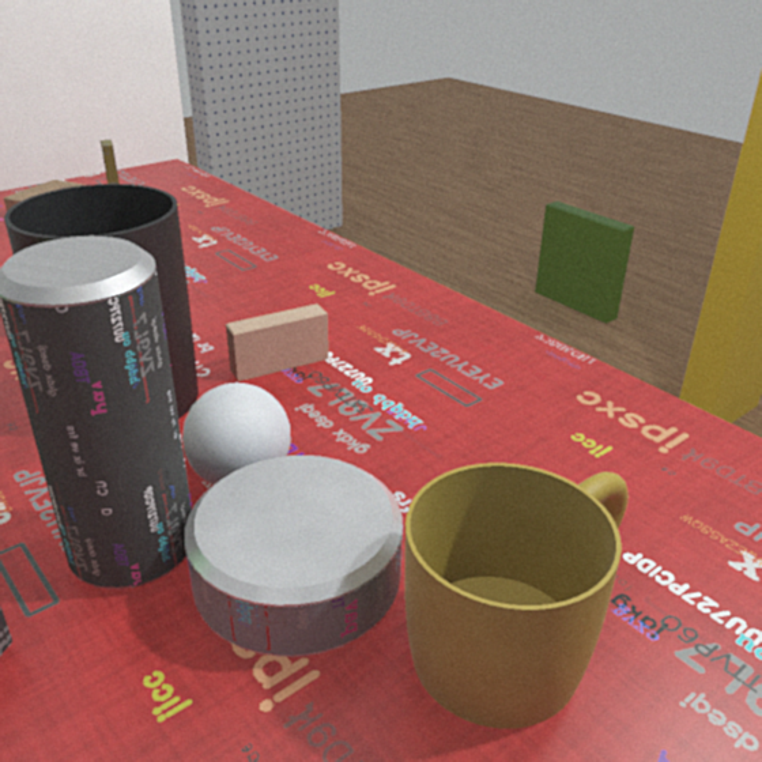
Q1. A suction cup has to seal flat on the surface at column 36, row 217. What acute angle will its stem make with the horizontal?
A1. 0 deg.

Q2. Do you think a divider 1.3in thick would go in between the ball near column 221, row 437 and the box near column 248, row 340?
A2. Yes.

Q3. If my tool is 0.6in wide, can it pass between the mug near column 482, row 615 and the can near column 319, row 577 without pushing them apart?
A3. No.

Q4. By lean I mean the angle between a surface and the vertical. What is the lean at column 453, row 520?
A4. 2 deg.

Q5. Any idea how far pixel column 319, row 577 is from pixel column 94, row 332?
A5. 4.5in.

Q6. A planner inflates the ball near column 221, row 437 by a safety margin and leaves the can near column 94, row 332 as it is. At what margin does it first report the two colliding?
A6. 0.5in.

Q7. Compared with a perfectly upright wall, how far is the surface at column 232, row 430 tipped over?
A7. 41 deg.

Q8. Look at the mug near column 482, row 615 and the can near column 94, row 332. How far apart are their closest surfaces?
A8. 3.8in.

